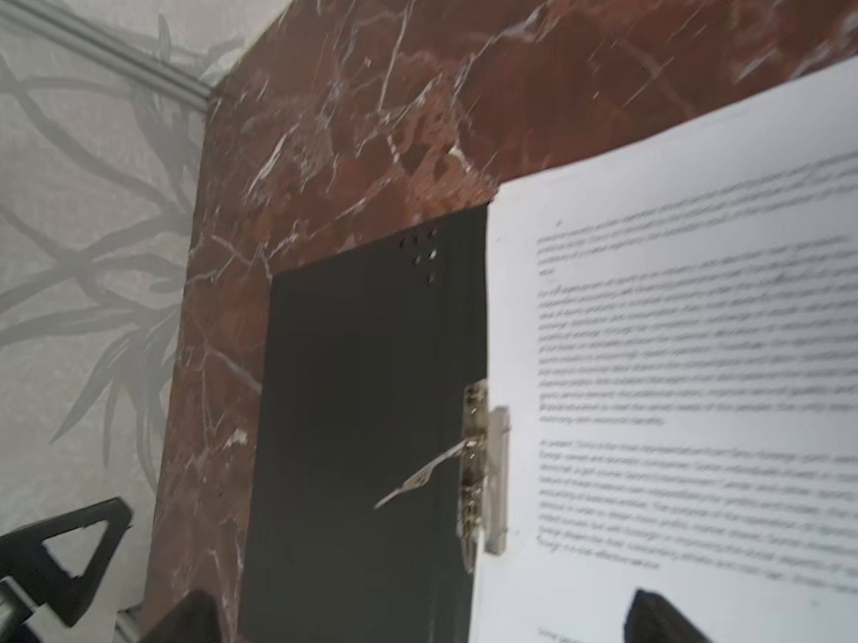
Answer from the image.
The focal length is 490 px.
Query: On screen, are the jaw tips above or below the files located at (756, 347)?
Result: The jaw tips appear below the files located at (756, 347) in the picture.
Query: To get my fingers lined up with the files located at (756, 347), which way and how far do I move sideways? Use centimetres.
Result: Roughly 13.3 cm to the right.
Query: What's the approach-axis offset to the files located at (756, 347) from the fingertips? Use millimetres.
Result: The files located at (756, 347) is 104 mm ahead.
